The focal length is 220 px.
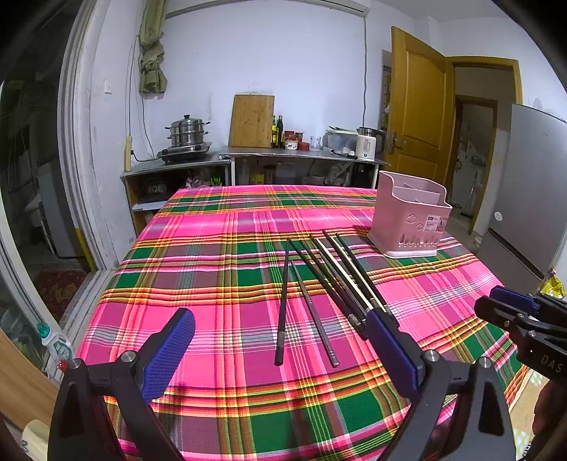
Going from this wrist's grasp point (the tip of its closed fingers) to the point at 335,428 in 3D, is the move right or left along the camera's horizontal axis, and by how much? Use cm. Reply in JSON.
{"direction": "right", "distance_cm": 4.8}

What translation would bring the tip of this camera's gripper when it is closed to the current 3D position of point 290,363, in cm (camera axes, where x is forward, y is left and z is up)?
(6.7, -1.0, -8.1)

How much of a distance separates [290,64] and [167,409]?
6.489 feet

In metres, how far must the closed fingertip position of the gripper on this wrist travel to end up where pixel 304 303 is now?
0.148

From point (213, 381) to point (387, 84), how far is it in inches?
88.99

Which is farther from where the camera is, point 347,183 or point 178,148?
point 347,183

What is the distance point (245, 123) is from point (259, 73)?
0.449 meters

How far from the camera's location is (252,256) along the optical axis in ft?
1.155

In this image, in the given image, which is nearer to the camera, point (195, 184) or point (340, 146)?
point (195, 184)

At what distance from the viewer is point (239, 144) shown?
1.531 metres

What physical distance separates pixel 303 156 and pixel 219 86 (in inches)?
35.92

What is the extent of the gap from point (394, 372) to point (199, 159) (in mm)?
1402

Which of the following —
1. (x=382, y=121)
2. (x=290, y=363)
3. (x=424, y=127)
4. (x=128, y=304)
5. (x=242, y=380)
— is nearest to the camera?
(x=242, y=380)

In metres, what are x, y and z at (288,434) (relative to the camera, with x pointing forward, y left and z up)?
(0.133, -0.007, -0.156)

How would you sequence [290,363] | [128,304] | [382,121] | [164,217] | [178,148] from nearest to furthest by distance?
[290,363] → [128,304] → [164,217] → [178,148] → [382,121]

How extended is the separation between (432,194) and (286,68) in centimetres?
163.5

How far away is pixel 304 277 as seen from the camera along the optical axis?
31.3 cm

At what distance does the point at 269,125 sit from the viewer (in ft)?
4.826

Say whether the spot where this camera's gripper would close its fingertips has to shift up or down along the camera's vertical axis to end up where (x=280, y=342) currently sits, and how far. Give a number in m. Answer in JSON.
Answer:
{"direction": "down", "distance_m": 0.066}

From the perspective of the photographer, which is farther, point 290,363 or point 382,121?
point 382,121

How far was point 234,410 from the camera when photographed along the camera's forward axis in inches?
5.89

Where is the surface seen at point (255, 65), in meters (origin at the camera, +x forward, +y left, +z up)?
(1.246, 0.197, 1.423)

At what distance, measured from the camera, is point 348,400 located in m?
0.160

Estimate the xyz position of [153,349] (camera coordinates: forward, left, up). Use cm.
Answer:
(6.8, 5.0, -4.0)

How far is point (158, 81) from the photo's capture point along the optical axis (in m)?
1.098

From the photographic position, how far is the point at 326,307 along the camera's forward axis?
0.265 m

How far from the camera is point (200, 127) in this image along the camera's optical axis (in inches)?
48.25
